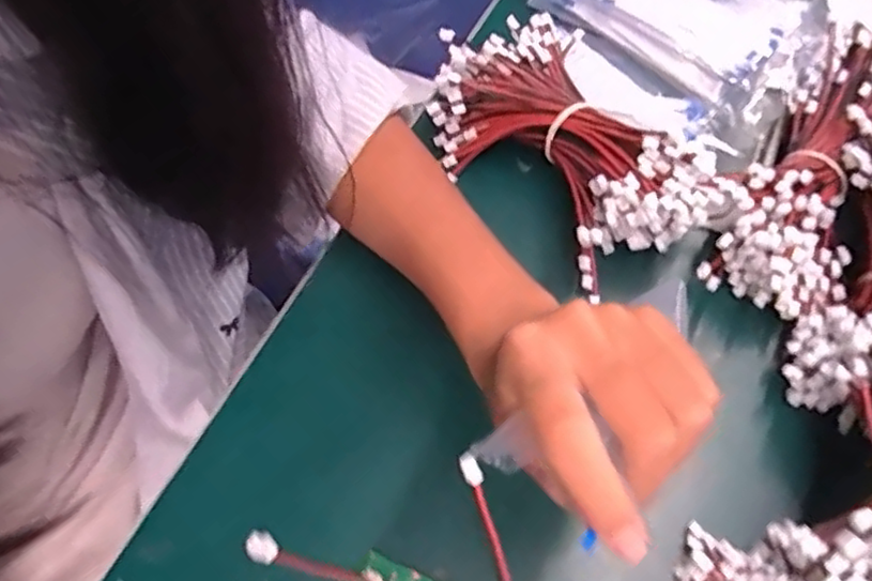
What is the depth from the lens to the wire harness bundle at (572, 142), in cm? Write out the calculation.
Edge pixels: (442, 30), (595, 301)
Actual size across the line of sight ~ 17.4 cm
Size in pixels = sqrt((595 - 442)**2 + (301 - 30)**2) = 311 px
Focal length ~ 710 px
Distance = focal length * actual size / size in pixels = 710 * 17.4 / 311 = 39.7 cm
